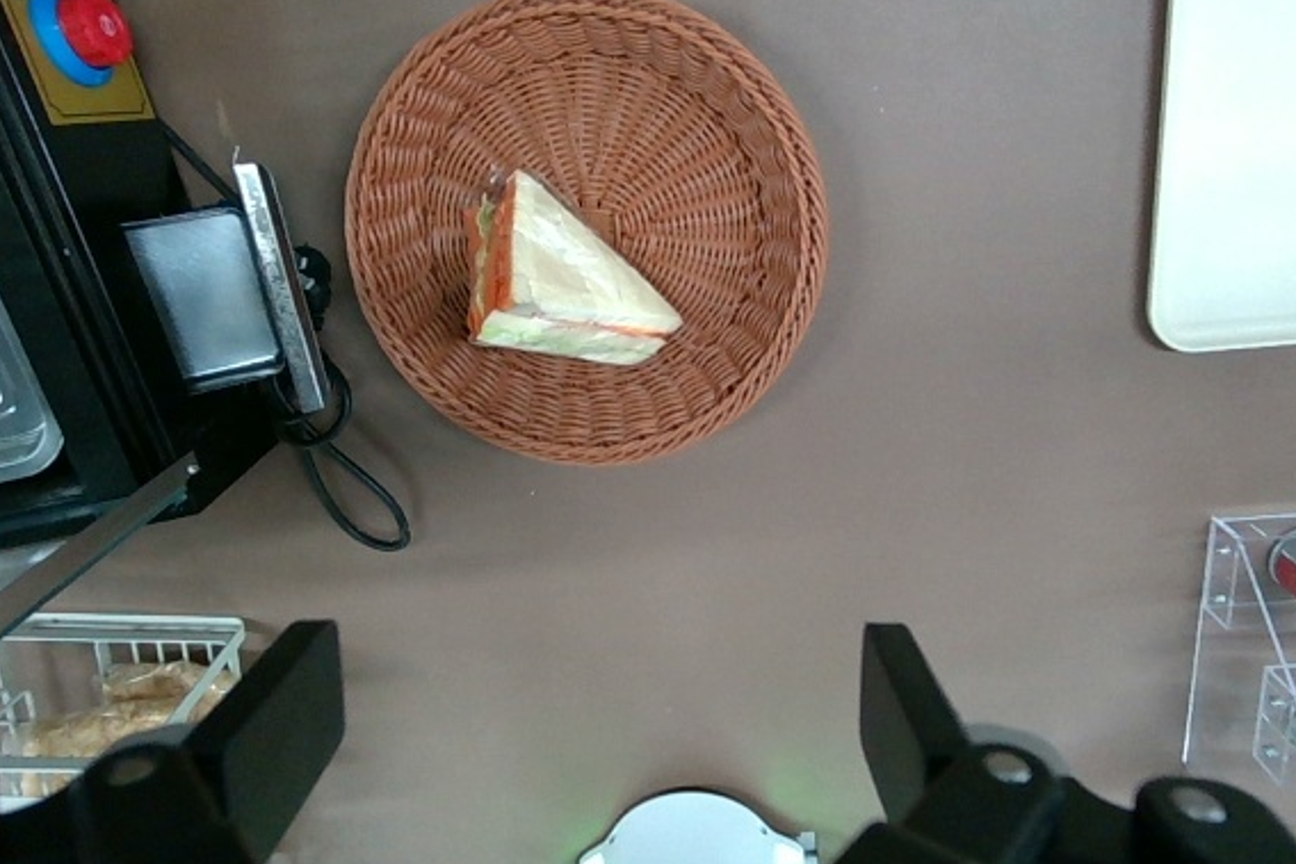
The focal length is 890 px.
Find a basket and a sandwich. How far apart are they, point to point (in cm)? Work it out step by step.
Basket: pixel (605, 90), depth: about 54.4 cm
Sandwich: pixel (555, 292), depth: about 48.7 cm
Offset in the image plane: about 13.1 cm
Depth offset = 54.4 - 48.7 = 5.7 cm
Distance = sqrt(offset in the image plane^2 + depth offset^2) = sqrt(13.1^2 + 5.7^2) = 14.3 cm
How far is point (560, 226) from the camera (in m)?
0.518
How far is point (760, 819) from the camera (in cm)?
70.1
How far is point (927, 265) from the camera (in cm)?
59.2
